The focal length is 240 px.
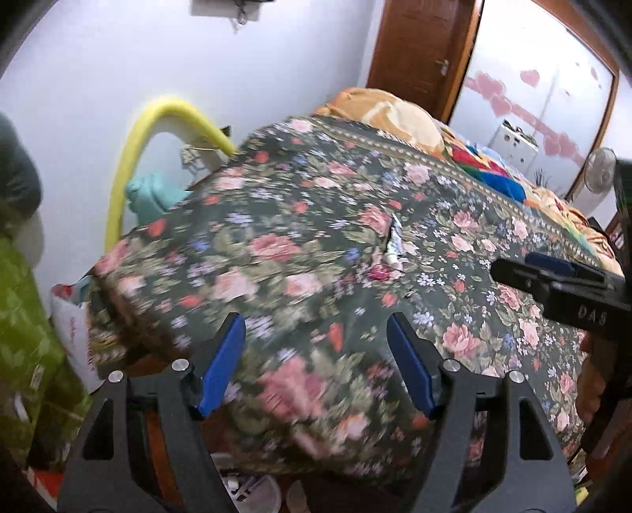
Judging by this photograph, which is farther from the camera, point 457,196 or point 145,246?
point 457,196

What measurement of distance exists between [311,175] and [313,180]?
18 millimetres

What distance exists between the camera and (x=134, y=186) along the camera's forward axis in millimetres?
559

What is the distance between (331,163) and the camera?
454 millimetres

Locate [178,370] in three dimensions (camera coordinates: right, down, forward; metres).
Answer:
(-0.049, 0.041, 0.069)

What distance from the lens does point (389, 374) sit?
214mm

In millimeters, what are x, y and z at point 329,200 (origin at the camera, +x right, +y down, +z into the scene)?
(20, -85, 376)

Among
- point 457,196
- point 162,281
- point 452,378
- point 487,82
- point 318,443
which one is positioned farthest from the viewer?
point 487,82

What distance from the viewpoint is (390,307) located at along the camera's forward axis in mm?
268

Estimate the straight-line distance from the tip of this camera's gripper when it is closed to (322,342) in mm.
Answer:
95

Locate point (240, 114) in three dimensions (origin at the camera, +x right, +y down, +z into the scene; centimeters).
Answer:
(-39.0, -72.0, 105.5)

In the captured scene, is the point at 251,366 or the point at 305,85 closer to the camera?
the point at 251,366

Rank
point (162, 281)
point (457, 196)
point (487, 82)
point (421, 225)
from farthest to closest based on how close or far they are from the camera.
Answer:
point (487, 82) > point (457, 196) > point (421, 225) > point (162, 281)

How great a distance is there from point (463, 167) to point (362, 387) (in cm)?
60.7

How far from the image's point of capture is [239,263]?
25.4 cm

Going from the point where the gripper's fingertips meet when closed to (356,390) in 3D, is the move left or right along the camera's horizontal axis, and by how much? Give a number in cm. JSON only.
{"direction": "right", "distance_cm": 3.8}

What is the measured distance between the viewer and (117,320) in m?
0.25

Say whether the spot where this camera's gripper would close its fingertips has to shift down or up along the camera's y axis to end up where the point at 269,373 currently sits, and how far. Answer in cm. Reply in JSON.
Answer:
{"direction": "down", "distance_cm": 6.1}

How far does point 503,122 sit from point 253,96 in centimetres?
173.3

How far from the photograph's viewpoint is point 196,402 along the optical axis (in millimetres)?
62

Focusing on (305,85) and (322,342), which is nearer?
(322,342)

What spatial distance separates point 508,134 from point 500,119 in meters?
0.31

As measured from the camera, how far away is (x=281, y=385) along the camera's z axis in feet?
0.57

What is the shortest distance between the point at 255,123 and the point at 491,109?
1813mm

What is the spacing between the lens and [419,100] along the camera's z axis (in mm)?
2052

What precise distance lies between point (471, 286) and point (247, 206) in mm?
340

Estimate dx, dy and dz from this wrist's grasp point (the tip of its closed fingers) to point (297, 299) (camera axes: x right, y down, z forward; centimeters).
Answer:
(-1.7, 0.7, 9.0)
